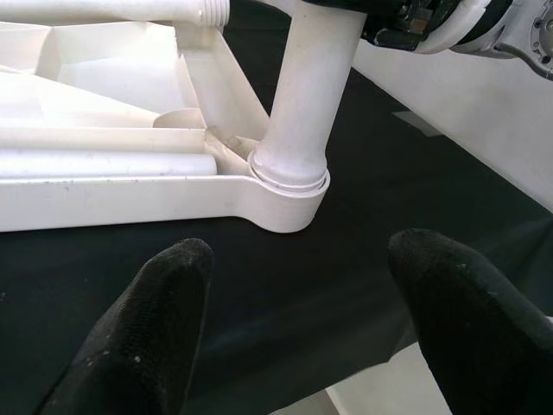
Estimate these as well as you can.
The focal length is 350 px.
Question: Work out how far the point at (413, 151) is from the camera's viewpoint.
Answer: 42.3 cm

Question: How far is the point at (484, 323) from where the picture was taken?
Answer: 6.4 cm

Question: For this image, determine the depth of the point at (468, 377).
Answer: 6.9 cm

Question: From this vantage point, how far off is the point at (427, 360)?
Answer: 8.2 cm

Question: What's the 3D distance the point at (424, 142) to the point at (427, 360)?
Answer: 41.5 cm

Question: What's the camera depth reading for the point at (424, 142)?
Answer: 44.8 cm

